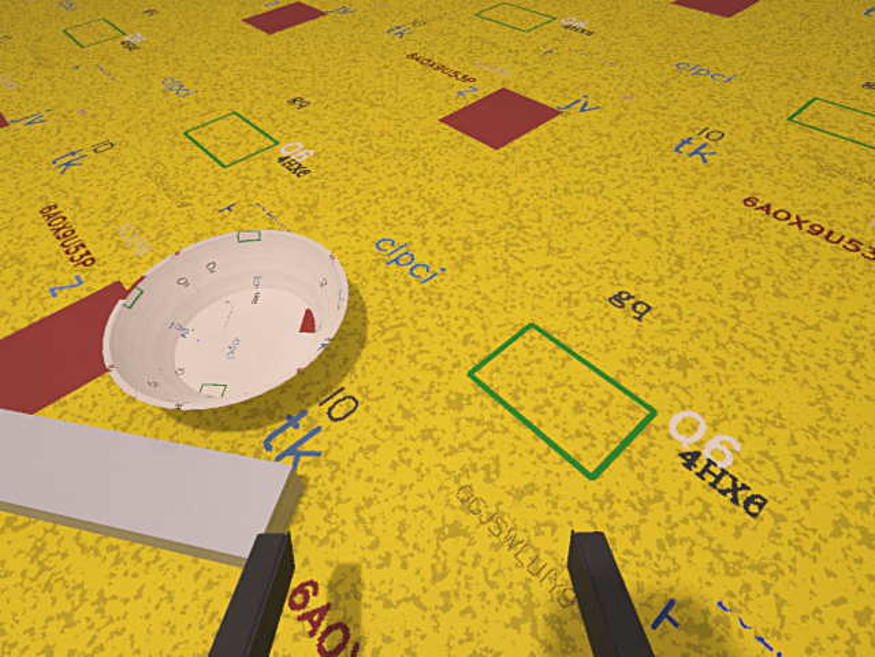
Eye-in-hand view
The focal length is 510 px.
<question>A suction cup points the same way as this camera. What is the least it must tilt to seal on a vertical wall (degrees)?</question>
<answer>50 deg</answer>
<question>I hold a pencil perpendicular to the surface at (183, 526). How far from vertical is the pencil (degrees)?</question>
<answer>0 deg</answer>
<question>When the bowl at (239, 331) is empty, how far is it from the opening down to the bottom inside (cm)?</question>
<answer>1.9cm</answer>
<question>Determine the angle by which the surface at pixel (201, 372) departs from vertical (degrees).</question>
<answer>90 deg</answer>
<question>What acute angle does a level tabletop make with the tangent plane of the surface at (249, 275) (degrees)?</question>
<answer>51 deg</answer>
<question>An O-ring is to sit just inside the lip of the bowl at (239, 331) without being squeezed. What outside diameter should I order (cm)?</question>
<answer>8.4cm</answer>
